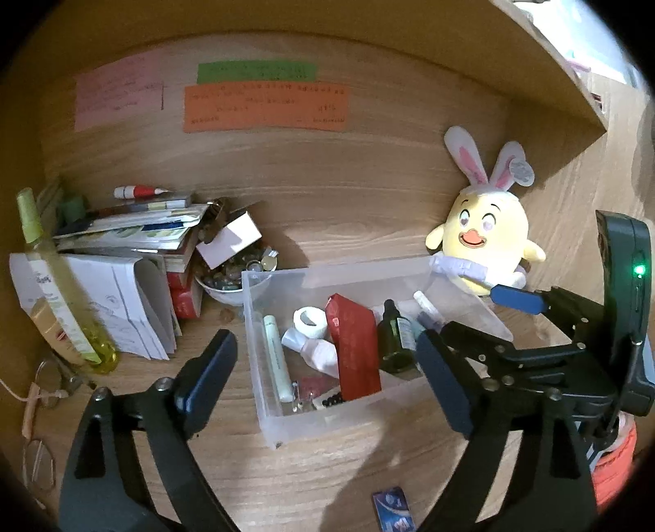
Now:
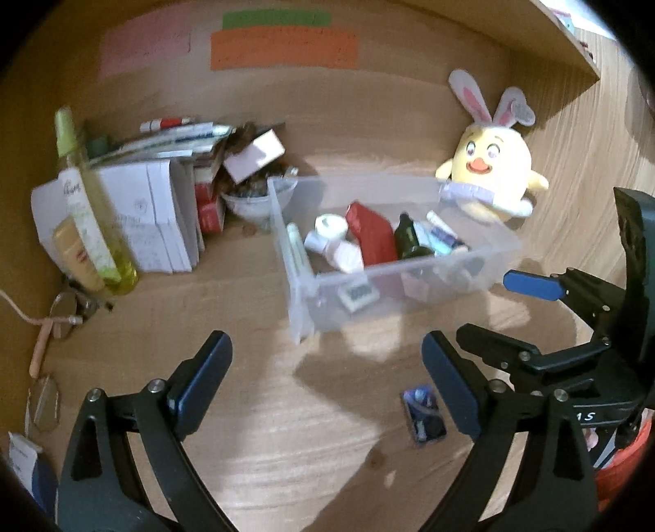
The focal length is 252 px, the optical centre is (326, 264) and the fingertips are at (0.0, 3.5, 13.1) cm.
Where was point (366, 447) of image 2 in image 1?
out of view
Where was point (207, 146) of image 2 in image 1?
[174, 239]
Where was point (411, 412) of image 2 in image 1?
[380, 514]
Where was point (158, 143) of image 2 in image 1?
[128, 226]
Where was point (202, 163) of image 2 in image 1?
[173, 252]
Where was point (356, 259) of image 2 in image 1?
[334, 361]
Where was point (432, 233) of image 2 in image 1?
[418, 320]
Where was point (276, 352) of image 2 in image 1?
[254, 455]
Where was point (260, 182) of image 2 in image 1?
[236, 269]
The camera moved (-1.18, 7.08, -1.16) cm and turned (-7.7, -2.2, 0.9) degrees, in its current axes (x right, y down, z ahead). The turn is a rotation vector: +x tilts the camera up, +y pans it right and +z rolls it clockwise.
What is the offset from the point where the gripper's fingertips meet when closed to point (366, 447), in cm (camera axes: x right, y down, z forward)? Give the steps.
In image 1: out of view, so can't triangulate
Depth by eye ≈ 14.7 cm
Right of the camera ≈ 2.8 cm
Down from the camera ≈ 13.3 cm
From the fingertips = (right, down, depth) - fingertips = (2.8, 13.3, 14.7) - (0.0, 3.5, 13.1) = (2.8, 9.8, 1.6) cm
Between the fingers? no
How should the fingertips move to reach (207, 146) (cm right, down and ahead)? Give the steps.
In image 1: (174, 239)
Lens distortion: too large to triangulate
Depth by eye ≈ 20.3 cm
Right of the camera ≈ -11.5 cm
Down from the camera ≈ -11.3 cm
From the fingertips = (right, down, depth) - fingertips = (-11.5, -11.3, 20.3) - (0.0, 3.5, 13.1) = (-11.5, -14.8, 7.2) cm
Between the fingers? no
